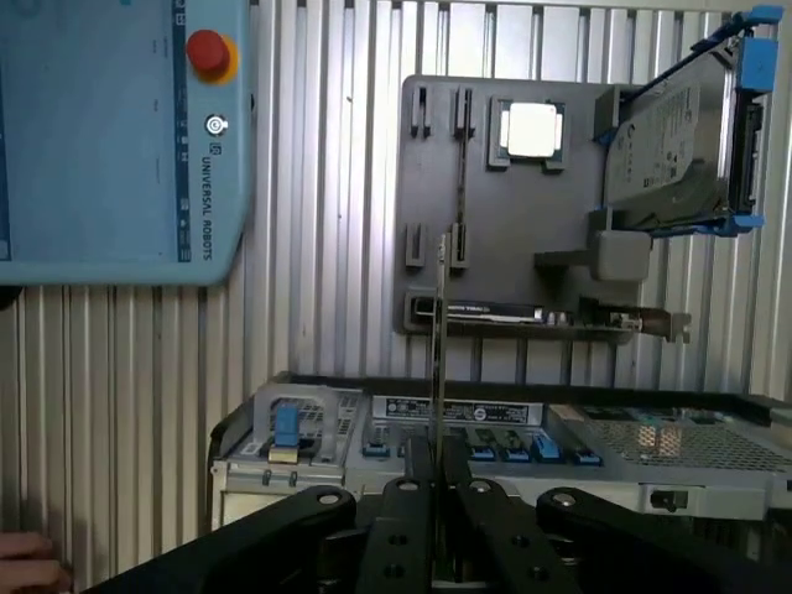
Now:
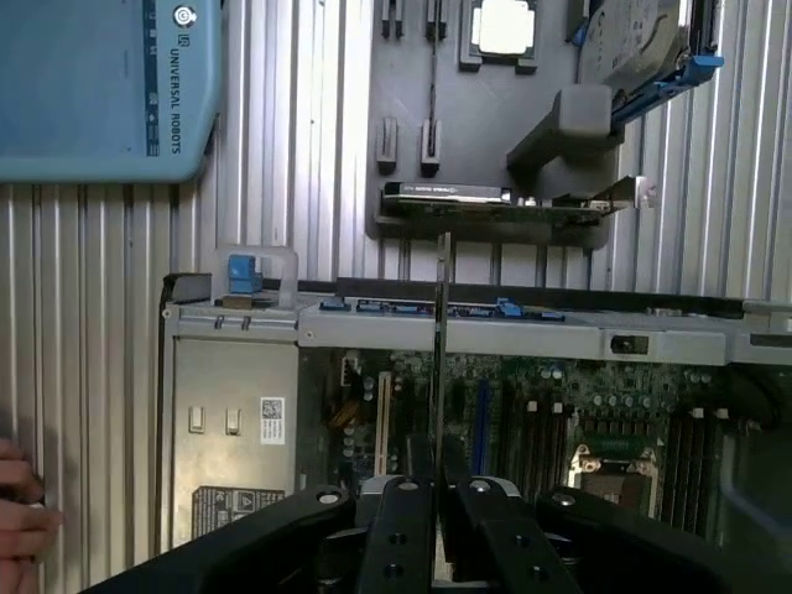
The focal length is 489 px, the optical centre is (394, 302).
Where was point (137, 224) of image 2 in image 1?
[166, 318]
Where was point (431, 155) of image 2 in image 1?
[460, 259]
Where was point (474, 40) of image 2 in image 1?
[502, 143]
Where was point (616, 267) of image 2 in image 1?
[641, 360]
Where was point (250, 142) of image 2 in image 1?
[278, 239]
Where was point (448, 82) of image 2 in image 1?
[476, 183]
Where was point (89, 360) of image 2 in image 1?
[119, 453]
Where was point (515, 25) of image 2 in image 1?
[543, 128]
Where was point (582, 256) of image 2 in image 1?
[607, 350]
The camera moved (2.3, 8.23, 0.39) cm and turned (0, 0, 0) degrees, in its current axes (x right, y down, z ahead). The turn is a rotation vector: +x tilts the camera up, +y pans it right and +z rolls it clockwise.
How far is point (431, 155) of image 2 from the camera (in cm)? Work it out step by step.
Same point in image 1: (460, 259)
Lens distortion: small
Corrected for the turn = (460, 259) rotated by (0, 0, 0) degrees = (460, 259)
Parallax in y = 259 - 155 = 104 px
Pixels from centre = 259 - 302 = -43 px
Depth = (focal length · move down - pixels from centre · move ahead) / parallax = (489 · 8.23 - (-43) · 0.39) / 104 = (4024.47 - (-16.77)) / 104 = 4041.24 / 104 = 38.9 cm
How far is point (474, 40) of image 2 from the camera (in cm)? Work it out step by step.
Same point in image 1: (502, 143)
Lens distortion: small
Corrected for the turn = (502, 143) rotated by (0, 0, 0) degrees = (502, 143)
Parallax in y = 143 - 40 = 103 px
Pixels from centre = 143 - 302 = -159 px
Depth = (focal length · move down - pixels from centre · move ahead) / parallax = (489 · 8.23 - (-159) · 0.39) / 103 = (4024.47 - (-62.01)) / 103 = 4086.48 / 103 = 39.7 cm
